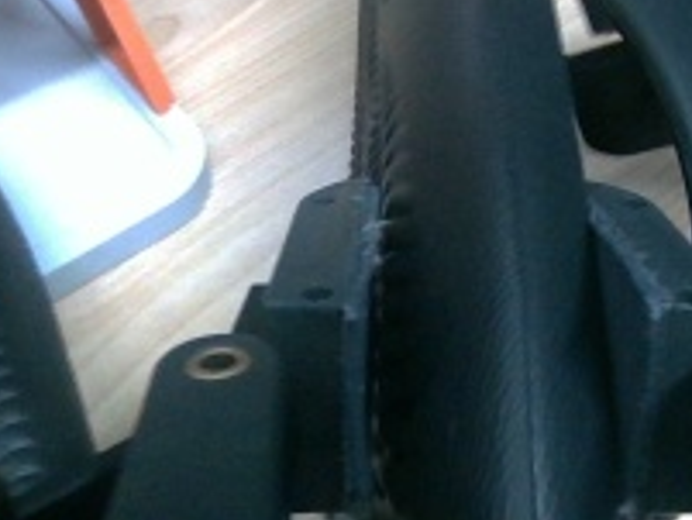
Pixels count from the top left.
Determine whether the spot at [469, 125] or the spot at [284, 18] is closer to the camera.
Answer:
The spot at [469, 125].
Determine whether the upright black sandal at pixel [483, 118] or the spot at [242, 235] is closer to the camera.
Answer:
The upright black sandal at pixel [483, 118].
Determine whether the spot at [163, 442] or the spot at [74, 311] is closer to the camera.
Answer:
The spot at [163, 442].
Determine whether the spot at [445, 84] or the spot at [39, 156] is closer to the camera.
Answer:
The spot at [445, 84].
